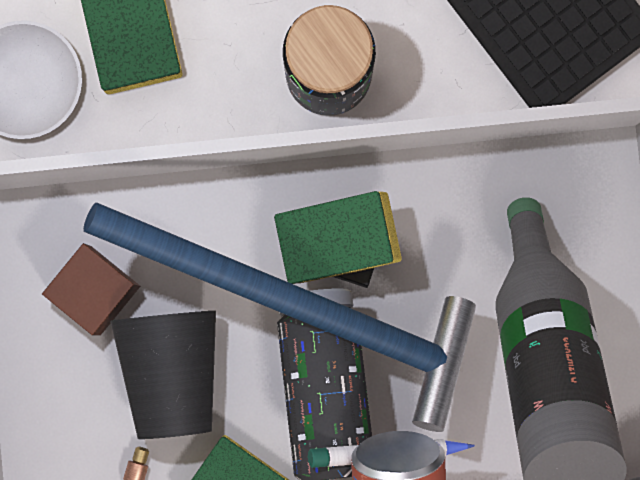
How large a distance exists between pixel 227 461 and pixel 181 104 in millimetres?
314

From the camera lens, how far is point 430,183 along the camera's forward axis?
1513 mm

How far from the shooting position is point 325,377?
1396 millimetres

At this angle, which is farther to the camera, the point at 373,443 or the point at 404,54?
the point at 404,54

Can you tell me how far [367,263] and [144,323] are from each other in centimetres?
18.9

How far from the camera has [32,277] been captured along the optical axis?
150.9 cm

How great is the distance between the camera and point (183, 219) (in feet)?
4.958

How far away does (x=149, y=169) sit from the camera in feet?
4.829

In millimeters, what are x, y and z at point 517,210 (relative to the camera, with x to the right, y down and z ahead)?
(169, -25, 1482)

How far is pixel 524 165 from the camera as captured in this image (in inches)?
59.58

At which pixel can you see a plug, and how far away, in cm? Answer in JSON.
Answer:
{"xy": [137, 465], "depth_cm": 148.1}

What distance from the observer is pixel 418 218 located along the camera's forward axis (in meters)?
1.511

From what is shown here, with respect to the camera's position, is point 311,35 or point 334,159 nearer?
point 311,35

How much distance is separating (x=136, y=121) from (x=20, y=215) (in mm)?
130

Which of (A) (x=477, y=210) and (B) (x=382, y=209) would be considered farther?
(A) (x=477, y=210)

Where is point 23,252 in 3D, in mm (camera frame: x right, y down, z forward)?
(-259, 11, 1510)

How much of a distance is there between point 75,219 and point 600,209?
459 mm

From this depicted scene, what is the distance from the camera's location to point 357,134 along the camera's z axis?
139.8 cm

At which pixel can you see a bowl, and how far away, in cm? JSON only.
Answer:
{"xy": [36, 79], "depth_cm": 151.7}
